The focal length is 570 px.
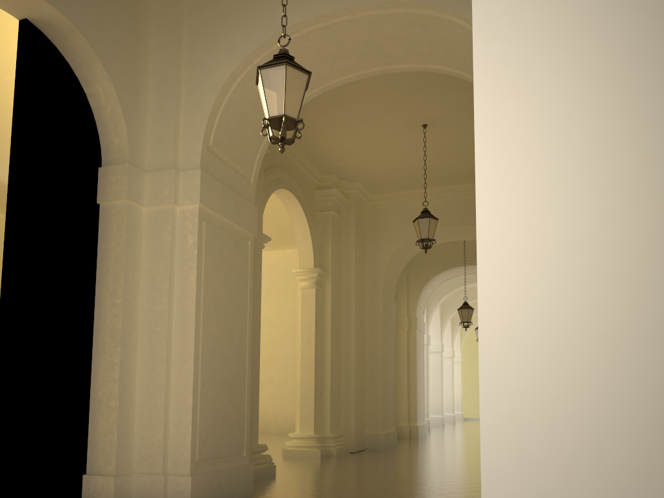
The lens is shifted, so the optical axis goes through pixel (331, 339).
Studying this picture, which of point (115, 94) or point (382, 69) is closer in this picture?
point (115, 94)

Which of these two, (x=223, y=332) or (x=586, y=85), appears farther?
(x=223, y=332)

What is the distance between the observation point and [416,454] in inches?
520

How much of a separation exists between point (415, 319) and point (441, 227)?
16.5 feet

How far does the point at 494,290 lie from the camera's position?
3.54ft

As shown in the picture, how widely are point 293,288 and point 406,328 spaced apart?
4.49 meters

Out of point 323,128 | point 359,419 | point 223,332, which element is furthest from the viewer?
point 359,419

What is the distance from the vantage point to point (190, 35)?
7.01 metres

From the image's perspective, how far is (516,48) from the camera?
3.64 feet

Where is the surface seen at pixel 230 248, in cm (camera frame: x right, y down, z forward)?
(-132, -119, 740)

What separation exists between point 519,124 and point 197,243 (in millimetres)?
5949

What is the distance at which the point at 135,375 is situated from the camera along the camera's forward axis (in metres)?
6.63

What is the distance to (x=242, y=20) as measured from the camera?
266 inches

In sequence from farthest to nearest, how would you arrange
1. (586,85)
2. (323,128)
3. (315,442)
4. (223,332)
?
(315,442) > (323,128) > (223,332) > (586,85)

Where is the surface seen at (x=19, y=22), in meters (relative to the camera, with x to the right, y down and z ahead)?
(-3.20, -3.25, 5.83)

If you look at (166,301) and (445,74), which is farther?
(445,74)

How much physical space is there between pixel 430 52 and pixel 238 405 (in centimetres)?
504

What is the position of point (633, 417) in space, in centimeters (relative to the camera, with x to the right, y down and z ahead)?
(52, 13, 98)

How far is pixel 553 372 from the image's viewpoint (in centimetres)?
103

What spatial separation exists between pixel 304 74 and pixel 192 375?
11.4 feet

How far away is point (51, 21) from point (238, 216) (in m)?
2.88

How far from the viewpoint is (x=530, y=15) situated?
111 centimetres

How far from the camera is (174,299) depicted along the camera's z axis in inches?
264
